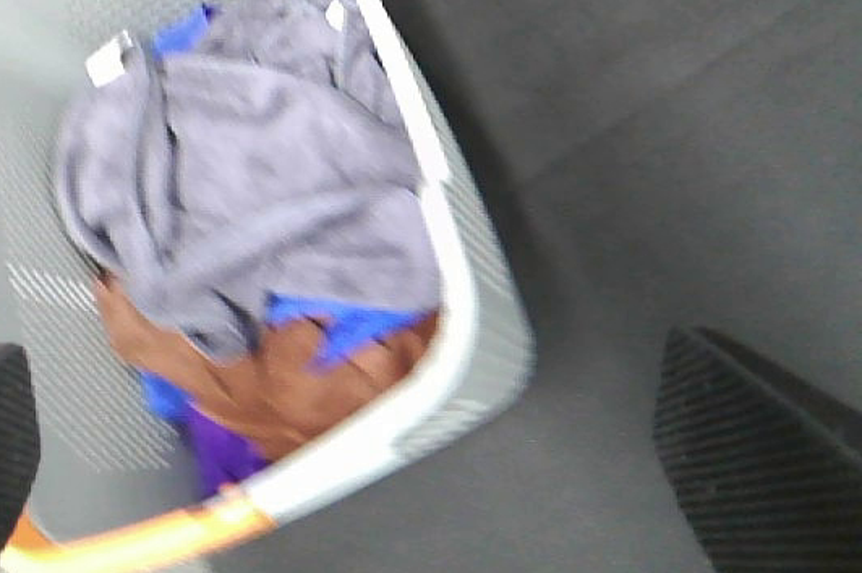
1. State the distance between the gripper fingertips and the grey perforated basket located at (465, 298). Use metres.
Close to 0.182 m.
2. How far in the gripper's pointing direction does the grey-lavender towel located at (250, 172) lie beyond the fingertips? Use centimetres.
Approx. 39.1 cm.
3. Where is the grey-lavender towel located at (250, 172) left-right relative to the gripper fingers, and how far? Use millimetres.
54 mm left or so.
